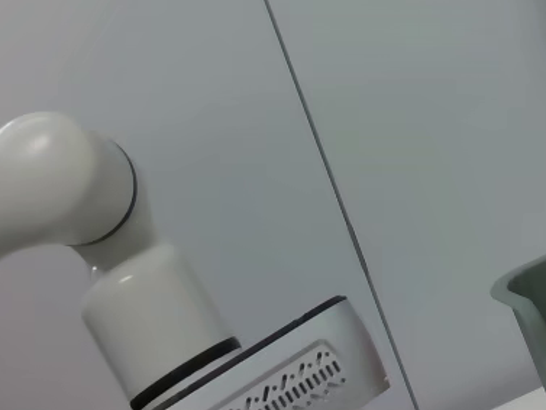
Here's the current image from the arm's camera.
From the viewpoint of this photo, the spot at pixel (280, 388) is 17 in away.
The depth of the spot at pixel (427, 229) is 33 in.
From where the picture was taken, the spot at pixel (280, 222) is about 32 in away.
